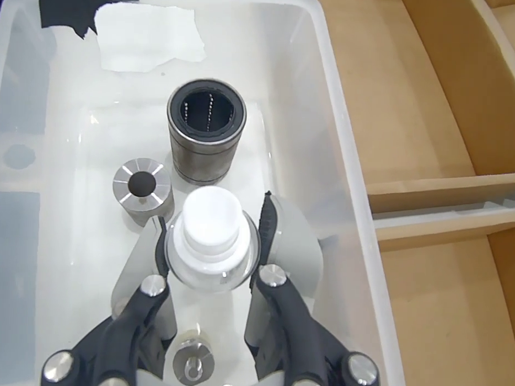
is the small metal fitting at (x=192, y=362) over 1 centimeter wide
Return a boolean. True
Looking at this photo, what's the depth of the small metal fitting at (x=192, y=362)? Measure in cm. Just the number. 15
